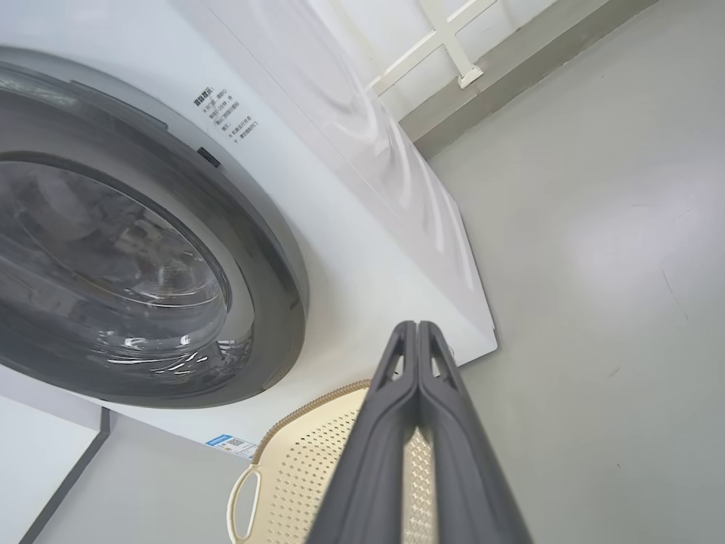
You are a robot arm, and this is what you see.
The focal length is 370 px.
**Between the spot at pixel (142,116) and the spot at pixel (139,509), which is nearer the lens?**
The spot at pixel (142,116).

**Is it the case that the spot at pixel (630,345) is closer to the camera than the spot at pixel (137,36)? Write 1 for yes and 0 for no.**
0

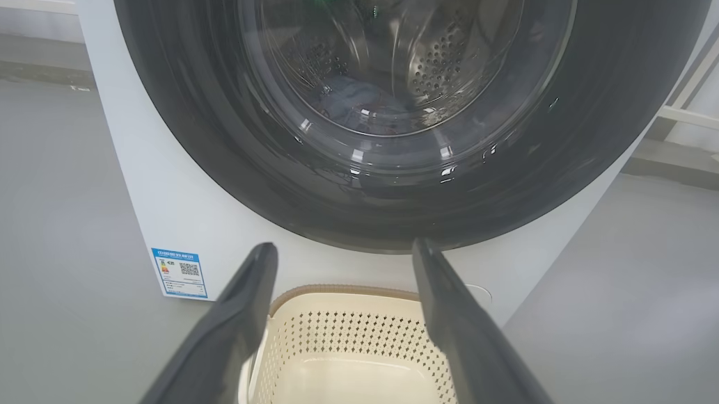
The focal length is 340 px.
**Between the spot at pixel (295,403) and the spot at pixel (702,331), which is nearer the lens?**
The spot at pixel (295,403).

**Is it the case that the spot at pixel (612,313) is closer to the camera than the spot at pixel (179,29)? Write 1 for yes and 0 for no.**
0

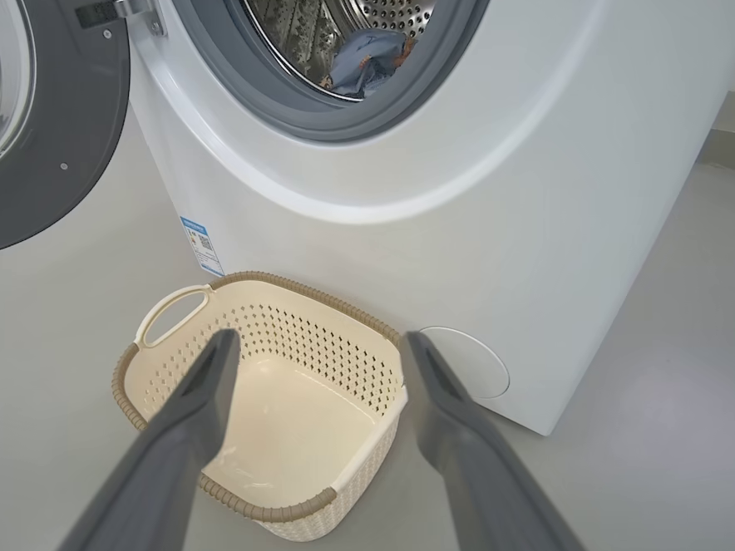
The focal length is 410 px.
**Is it the case that the spot at pixel (242,208) is closer to the camera than the spot at pixel (495,232)? Write 1 for yes and 0 for no.**
0

